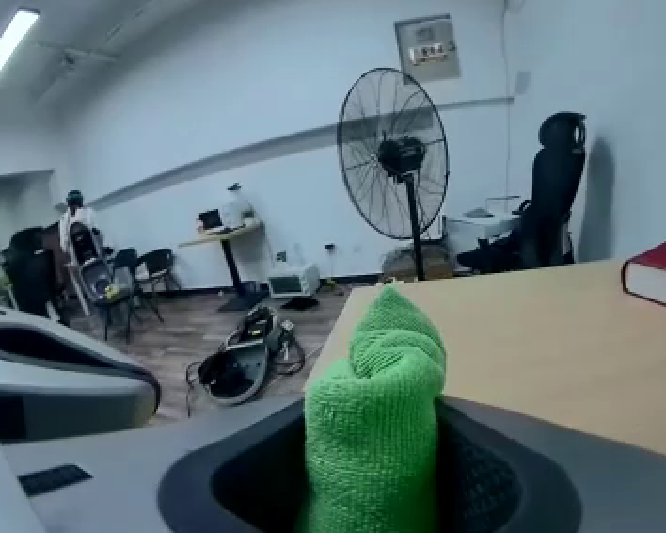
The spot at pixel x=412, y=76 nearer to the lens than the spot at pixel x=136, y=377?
no
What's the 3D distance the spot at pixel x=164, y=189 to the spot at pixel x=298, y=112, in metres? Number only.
1.83
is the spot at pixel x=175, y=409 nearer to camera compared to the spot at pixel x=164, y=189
yes
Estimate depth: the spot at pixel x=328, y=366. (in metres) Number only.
0.32
